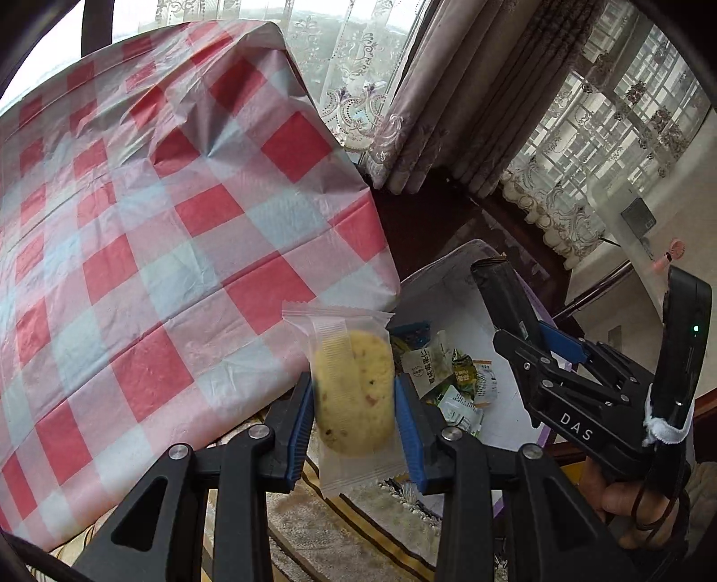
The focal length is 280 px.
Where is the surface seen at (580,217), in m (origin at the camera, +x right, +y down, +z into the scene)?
(1.274, -0.516, 1.092)

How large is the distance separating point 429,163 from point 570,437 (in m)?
1.184

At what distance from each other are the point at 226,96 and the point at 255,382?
0.942 ft

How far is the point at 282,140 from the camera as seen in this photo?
0.226m

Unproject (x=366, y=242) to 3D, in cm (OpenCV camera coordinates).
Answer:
(1.2, -6.0, 24.3)

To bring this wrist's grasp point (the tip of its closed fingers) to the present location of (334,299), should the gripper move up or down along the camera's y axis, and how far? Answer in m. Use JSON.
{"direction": "up", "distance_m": 0.043}

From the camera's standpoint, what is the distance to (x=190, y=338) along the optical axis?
0.173m

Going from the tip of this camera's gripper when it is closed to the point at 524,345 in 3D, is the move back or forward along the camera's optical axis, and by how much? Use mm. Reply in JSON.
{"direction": "forward", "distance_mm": 22}

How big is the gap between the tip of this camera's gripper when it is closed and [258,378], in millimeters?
79

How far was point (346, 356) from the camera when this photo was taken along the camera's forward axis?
11.4 cm

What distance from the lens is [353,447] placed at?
10.1 cm

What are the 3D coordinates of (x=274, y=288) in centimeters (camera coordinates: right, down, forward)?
(-6.2, -1.7, 20.8)

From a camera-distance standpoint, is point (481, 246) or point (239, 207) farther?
point (481, 246)

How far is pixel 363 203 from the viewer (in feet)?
0.814

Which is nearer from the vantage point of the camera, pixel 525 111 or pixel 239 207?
pixel 239 207

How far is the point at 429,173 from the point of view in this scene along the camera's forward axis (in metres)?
1.458

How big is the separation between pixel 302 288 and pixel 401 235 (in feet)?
3.595

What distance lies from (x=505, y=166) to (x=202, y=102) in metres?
1.518

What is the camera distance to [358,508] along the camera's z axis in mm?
124

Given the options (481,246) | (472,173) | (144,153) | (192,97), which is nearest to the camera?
(192,97)

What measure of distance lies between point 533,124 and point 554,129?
0.258 metres

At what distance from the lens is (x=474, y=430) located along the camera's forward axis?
0.305 metres

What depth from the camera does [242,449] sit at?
67 millimetres

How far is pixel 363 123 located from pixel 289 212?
104.1 cm

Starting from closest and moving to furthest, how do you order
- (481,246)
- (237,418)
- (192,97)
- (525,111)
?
1. (237,418)
2. (192,97)
3. (481,246)
4. (525,111)

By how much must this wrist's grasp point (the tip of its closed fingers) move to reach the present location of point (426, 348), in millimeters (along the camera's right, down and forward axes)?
(92, 15, 208)

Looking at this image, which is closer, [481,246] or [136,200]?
[136,200]
